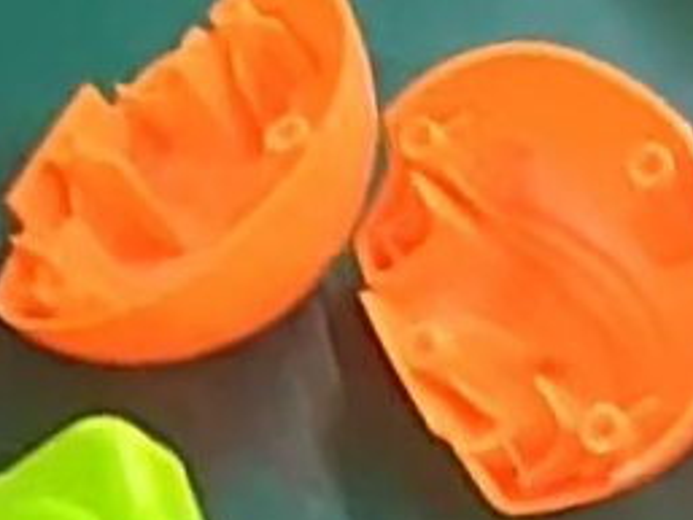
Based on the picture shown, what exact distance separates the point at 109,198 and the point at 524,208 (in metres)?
0.08

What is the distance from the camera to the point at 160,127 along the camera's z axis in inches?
16.14

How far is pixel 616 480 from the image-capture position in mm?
337

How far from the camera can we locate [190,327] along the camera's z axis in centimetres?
35.5

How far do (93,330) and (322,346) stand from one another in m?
0.06

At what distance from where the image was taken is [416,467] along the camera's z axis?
371mm

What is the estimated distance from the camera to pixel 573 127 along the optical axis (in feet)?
1.23

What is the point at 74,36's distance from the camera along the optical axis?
1.420 feet

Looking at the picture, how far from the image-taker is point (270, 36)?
0.40 metres

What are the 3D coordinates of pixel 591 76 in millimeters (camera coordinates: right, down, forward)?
(48, -36, 369)

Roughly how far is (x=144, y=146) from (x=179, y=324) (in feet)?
0.23

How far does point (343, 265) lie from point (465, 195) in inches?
1.12

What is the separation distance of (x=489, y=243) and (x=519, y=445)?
5.2cm

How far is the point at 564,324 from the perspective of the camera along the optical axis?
390mm

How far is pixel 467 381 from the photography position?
36.5 centimetres

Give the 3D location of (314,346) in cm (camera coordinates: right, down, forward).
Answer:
(-0.6, 1.7, 38.8)

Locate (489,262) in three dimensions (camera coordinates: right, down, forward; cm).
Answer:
(2.9, 0.1, 38.9)

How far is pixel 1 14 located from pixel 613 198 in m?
0.15
